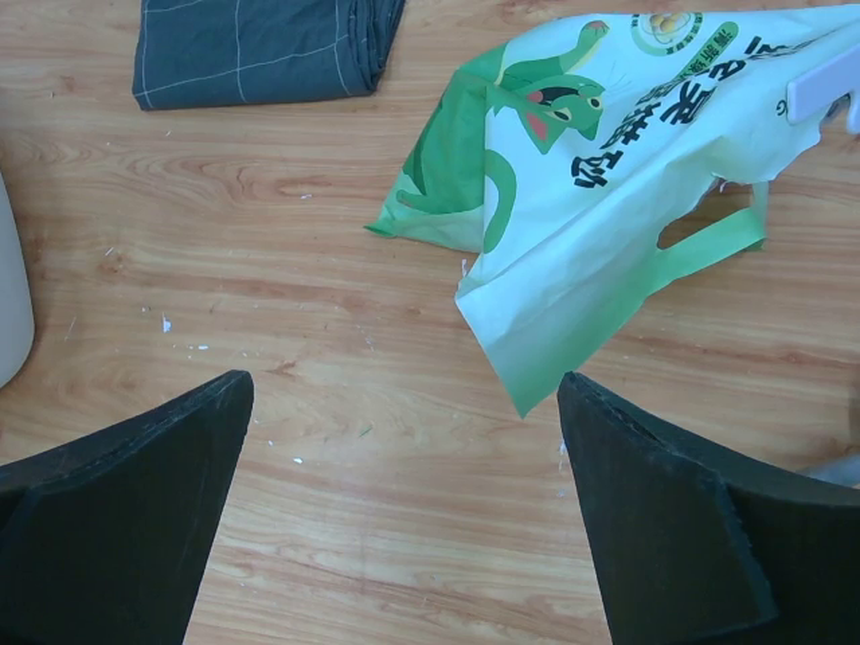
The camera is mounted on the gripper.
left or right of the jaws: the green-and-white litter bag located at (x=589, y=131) Right
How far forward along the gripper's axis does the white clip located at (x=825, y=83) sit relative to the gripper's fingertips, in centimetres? 15 cm
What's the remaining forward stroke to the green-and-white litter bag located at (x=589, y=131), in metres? 0.19 m
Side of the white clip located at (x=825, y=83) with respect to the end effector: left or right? Right
